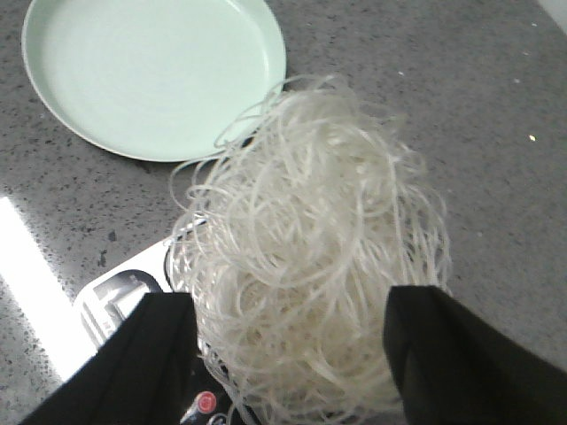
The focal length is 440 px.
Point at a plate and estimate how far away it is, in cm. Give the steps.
Position in the image: (148, 79)
Opposite edges: (31, 81), (280, 81)
Size in the image = 280 - 31 = 249 px
Physical size ~ 17.5 cm
Distance = focal length * physical size / size in the image = 440 * 17.5 / 249 = 30.9 cm
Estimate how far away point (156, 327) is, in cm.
10.6
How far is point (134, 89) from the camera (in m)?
0.327
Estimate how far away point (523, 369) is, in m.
0.074
